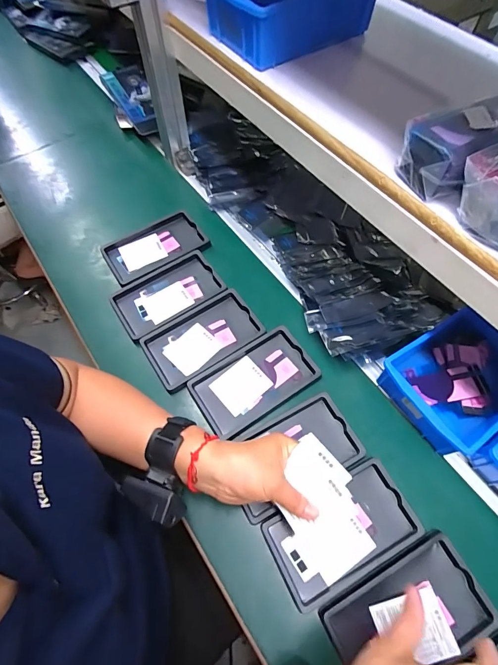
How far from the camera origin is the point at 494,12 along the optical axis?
130.1 cm

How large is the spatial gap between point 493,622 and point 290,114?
0.569 m

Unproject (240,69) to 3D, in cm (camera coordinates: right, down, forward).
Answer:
(-1.1, -32.4, 44.2)

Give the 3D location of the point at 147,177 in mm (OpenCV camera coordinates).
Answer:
(-205, -312, 722)

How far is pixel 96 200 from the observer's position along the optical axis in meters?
0.757

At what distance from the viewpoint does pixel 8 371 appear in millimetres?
289

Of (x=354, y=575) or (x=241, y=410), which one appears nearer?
(x=354, y=575)

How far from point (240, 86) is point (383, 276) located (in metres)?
0.315

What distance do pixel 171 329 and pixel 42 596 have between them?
34.3 cm

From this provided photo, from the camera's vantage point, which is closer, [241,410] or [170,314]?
[241,410]

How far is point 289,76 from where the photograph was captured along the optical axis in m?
0.442

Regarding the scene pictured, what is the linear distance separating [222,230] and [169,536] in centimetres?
50.5

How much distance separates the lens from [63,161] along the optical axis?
2.459ft

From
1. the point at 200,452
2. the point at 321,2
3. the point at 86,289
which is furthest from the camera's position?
the point at 86,289

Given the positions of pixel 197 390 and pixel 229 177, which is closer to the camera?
pixel 197 390

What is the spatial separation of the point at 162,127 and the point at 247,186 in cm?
18.3

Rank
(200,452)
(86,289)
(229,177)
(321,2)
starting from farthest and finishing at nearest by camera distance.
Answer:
(229,177)
(86,289)
(321,2)
(200,452)

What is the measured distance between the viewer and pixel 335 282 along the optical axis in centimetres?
51.9

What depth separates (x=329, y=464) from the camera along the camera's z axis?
35.0cm

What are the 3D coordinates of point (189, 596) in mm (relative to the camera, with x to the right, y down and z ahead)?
(-88, 388, 527)

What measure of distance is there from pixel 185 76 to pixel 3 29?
612 millimetres

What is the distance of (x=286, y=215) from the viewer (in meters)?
0.623

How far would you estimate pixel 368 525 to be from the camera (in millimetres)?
409
